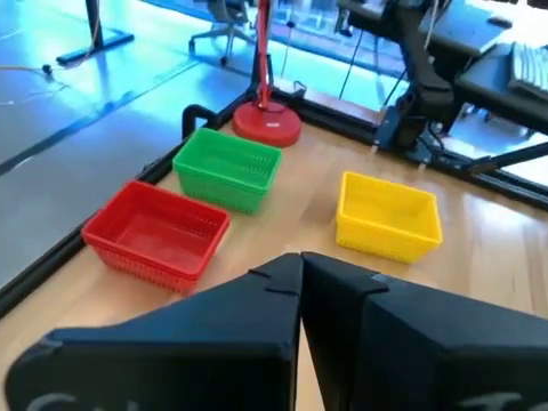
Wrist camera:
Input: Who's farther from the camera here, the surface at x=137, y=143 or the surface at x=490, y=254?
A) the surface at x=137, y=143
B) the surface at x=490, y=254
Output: A
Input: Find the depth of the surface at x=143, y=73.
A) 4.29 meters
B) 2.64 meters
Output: B
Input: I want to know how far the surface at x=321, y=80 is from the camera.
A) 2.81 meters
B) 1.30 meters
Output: A
